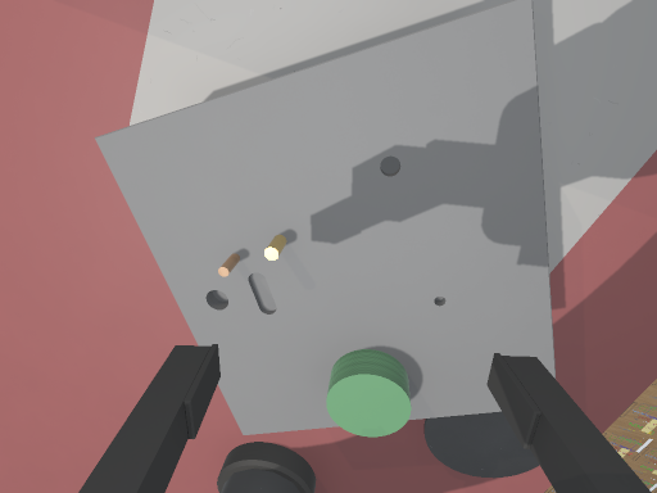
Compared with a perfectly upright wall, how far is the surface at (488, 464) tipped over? 90°.
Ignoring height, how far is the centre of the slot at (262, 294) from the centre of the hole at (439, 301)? 8.2cm.
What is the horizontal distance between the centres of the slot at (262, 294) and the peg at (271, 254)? 3.0cm.
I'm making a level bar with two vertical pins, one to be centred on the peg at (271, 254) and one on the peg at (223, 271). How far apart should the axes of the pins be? 2.4cm.
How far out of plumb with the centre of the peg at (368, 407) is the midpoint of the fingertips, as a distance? 6.6cm.
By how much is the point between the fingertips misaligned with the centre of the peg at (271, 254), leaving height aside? 3.9cm.
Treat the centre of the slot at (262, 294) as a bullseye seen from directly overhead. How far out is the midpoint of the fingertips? 5.1cm.
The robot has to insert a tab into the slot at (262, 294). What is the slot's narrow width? 0.9cm.
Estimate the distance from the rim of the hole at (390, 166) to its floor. 0.5cm.
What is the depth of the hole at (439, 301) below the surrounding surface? 0.4cm.
